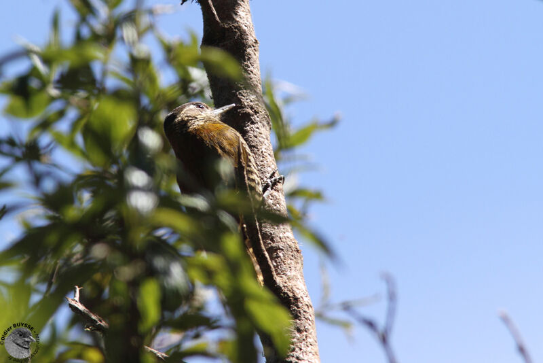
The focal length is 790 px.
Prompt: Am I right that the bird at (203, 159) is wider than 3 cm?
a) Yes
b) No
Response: a

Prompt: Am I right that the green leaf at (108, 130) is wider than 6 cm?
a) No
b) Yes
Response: a

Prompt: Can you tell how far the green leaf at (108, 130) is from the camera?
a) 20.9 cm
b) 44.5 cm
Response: b

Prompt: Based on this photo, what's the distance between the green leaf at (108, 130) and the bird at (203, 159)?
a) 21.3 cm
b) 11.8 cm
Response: a

